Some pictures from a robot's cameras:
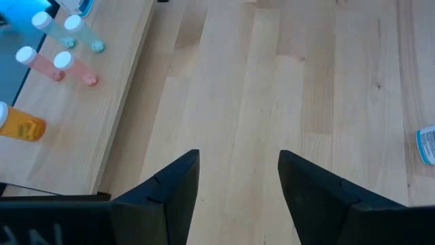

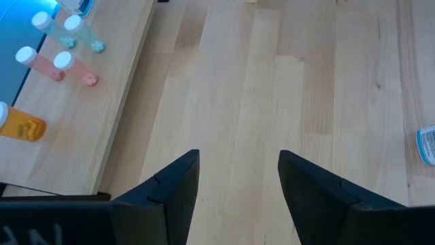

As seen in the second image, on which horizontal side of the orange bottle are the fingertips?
right

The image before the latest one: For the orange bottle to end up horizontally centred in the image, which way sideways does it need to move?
right

